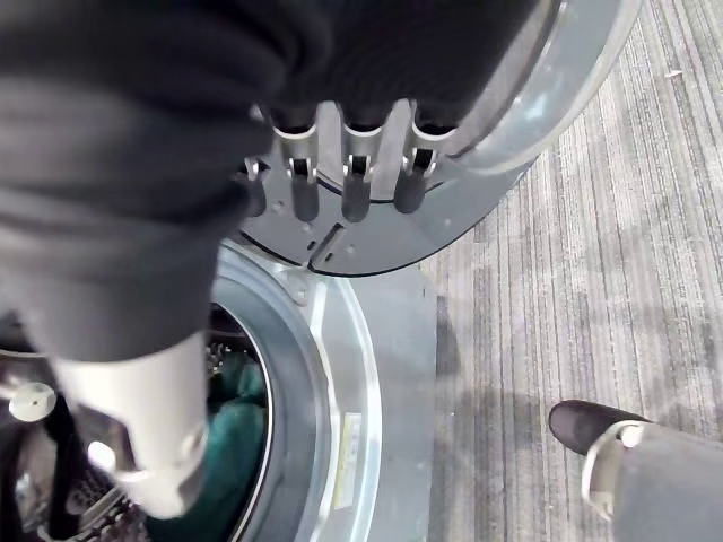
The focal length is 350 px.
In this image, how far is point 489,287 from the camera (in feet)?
1.844

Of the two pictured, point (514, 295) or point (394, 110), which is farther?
point (514, 295)

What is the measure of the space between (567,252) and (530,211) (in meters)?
0.092

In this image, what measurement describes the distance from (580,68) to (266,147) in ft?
0.615

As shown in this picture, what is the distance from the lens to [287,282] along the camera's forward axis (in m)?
0.315

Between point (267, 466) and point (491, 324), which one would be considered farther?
point (491, 324)

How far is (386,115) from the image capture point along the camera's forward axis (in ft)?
0.375

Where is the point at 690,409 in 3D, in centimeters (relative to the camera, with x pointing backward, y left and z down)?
(-39.1, -37.4, 13.1)

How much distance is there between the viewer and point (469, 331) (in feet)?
1.826

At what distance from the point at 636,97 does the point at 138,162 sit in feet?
2.343

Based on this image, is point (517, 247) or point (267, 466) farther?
point (517, 247)

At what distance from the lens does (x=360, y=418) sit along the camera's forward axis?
1.181 ft

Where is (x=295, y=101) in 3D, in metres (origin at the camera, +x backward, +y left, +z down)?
(-0.069, 0.011, -0.037)

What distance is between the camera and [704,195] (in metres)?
0.443

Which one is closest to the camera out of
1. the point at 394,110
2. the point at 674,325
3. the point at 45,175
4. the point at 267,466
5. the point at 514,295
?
the point at 45,175

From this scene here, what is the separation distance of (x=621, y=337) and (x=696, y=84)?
0.376 meters

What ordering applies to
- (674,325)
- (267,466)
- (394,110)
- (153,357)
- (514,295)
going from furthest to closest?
1. (514,295)
2. (674,325)
3. (267,466)
4. (394,110)
5. (153,357)

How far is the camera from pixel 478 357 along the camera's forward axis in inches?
21.13

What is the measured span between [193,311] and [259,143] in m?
0.035

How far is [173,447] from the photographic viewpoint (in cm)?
8.6

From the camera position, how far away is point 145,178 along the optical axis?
51 millimetres

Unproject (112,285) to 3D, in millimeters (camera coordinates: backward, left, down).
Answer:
(-58, 39, -1)

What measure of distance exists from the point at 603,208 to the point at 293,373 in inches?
19.27
